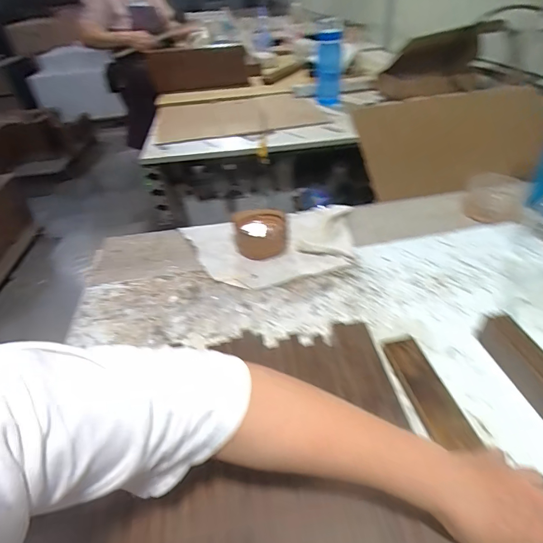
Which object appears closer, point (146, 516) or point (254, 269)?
point (146, 516)

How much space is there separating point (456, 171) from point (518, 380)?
3.721 feet

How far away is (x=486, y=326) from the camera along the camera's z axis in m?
0.478

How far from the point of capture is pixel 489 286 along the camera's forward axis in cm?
58.8

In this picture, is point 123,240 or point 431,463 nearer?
point 431,463

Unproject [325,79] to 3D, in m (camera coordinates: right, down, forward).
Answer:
(0.240, -0.852, 1.600)

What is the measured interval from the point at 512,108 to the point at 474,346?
1.038m

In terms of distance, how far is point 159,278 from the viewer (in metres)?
0.658

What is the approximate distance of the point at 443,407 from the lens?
0.418 meters

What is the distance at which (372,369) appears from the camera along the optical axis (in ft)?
1.419

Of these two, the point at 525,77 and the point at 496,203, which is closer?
the point at 496,203

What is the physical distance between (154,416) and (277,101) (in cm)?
176.2

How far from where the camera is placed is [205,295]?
615mm

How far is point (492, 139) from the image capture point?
1248 mm

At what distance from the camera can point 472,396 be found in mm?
442

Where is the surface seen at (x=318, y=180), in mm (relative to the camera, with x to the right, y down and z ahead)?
(223, -429, 1705)

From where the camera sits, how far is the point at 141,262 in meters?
0.716

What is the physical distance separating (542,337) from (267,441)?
461mm

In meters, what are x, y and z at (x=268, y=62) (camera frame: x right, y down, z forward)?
(-0.020, -1.393, 2.401)

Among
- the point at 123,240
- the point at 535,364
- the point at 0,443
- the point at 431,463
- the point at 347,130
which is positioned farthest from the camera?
the point at 347,130

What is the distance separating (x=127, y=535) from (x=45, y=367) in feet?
0.664

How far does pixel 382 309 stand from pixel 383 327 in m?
0.038

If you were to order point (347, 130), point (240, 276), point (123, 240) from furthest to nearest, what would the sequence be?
point (347, 130) → point (123, 240) → point (240, 276)
